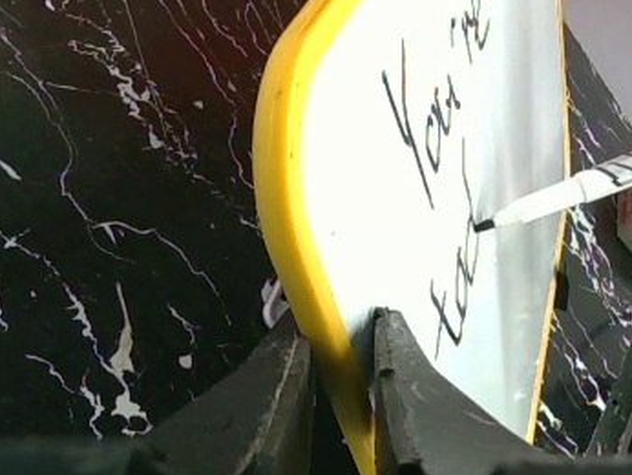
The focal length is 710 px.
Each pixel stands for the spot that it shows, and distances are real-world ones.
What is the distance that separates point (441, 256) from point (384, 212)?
0.150 feet

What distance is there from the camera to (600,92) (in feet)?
2.381

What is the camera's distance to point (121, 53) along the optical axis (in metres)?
0.318

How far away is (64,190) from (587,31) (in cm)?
67.2

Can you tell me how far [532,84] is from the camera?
330 millimetres

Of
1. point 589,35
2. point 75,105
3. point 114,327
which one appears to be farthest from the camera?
point 589,35

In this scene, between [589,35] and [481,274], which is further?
[589,35]

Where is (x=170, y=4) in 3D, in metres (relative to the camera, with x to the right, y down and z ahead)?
(-0.071, -0.115, 0.353)

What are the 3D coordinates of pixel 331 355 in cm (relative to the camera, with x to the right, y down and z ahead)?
(0.3, 2.1, 12.7)

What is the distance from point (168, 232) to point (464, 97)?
0.455 feet

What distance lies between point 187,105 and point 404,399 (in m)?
0.261

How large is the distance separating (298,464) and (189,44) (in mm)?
282

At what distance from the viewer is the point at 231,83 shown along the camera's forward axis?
35.7 cm

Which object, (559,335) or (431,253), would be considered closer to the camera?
(431,253)

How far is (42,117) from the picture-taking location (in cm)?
27.9

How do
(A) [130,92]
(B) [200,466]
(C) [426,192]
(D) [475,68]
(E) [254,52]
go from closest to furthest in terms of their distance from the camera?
(B) [200,466], (C) [426,192], (D) [475,68], (A) [130,92], (E) [254,52]

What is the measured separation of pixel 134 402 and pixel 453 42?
16.2cm

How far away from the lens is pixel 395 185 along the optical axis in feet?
0.509

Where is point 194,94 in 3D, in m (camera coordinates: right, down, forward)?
(-0.057, -0.067, 0.337)

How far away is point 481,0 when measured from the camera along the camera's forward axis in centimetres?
23.1

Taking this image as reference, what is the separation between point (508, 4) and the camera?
0.275 m

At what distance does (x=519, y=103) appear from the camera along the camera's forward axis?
0.300 m

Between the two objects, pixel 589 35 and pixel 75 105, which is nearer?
pixel 75 105
